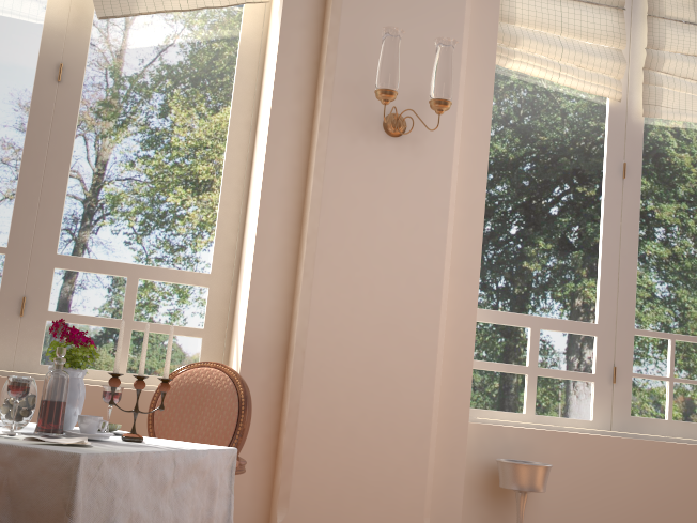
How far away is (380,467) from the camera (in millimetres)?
3644

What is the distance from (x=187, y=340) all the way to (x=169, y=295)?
0.67ft

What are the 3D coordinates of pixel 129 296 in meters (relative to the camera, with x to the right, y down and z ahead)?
(-0.91, 0.15, 3.96)

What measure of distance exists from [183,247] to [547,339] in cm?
174

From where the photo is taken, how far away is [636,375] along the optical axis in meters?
4.54

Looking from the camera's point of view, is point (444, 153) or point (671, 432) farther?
point (671, 432)

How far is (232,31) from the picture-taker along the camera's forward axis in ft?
13.8

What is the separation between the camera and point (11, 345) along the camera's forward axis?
381 centimetres

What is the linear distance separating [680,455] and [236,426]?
2212 millimetres

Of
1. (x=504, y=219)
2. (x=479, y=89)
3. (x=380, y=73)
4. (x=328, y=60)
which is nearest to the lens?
(x=380, y=73)

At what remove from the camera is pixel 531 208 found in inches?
177

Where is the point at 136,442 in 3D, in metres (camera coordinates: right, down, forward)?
(-0.57, 0.48, 2.54)

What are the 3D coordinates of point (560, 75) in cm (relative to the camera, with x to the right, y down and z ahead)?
(102, -90, 454)

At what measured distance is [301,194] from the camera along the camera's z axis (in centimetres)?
384

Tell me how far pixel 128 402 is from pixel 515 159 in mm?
2101

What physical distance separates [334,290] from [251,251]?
1.29 ft

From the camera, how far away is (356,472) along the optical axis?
11.9ft

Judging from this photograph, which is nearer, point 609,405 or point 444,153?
point 444,153

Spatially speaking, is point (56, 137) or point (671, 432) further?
point (671, 432)

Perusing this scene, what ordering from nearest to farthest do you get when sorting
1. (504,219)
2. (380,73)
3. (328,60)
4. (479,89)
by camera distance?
(380,73) < (328,60) < (479,89) < (504,219)

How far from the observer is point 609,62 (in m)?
4.59

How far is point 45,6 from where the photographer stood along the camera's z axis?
4.01m

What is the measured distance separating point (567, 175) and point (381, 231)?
1.27 m
